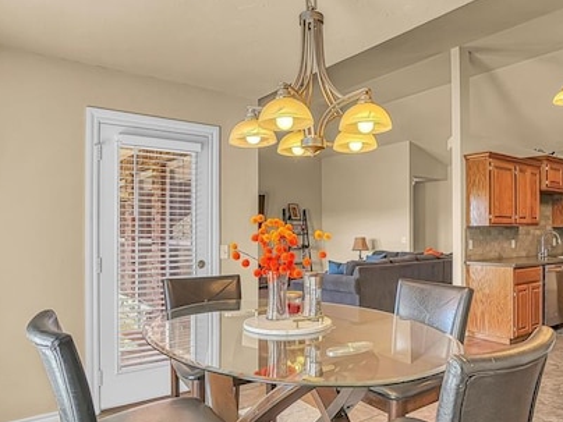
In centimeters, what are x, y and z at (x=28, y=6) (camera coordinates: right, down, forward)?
(-133, -108, 252)

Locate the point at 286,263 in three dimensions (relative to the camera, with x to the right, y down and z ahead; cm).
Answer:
(3, 25, 200)

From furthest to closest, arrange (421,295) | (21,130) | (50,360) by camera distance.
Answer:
(21,130)
(421,295)
(50,360)

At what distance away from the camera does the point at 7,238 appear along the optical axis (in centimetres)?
300

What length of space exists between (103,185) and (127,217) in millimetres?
283

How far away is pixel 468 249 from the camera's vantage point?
505 cm

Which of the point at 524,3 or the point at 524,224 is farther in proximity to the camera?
the point at 524,224

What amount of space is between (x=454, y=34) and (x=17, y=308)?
4.67 metres

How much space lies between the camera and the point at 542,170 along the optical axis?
572 cm

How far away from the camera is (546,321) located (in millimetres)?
5035

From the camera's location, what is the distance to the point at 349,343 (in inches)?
69.7

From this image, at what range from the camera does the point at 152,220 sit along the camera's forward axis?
11.5ft

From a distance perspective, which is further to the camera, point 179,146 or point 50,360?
point 179,146

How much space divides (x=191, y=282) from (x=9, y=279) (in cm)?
117

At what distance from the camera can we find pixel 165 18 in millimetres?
2595

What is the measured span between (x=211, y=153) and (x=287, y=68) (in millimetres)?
984

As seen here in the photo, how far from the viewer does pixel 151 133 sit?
3.53 meters

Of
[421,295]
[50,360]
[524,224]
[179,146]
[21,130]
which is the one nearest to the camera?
[50,360]

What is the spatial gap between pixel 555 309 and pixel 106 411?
5.16 meters

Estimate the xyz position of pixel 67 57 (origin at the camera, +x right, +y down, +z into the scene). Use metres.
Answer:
(-1.45, -1.04, 3.21)

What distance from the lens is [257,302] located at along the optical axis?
115 inches

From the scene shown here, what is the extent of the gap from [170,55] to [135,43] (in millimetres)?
239
